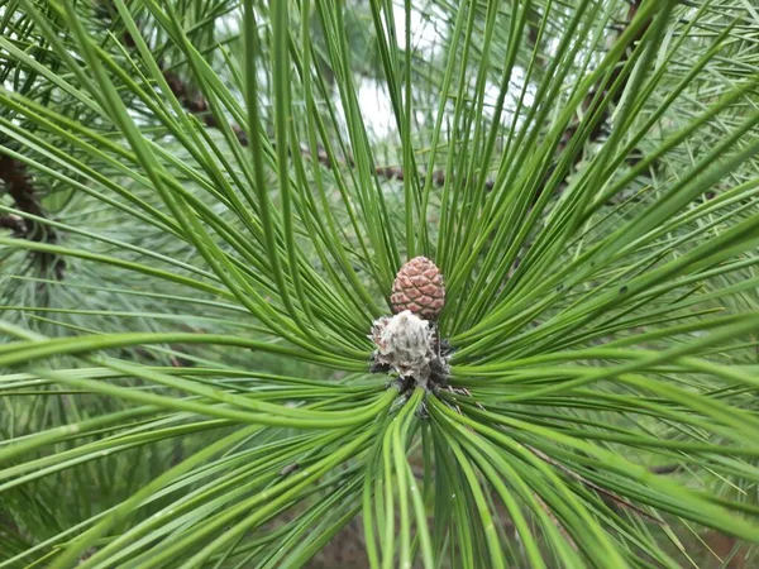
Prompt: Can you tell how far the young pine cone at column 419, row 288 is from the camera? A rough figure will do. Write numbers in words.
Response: fourteen inches

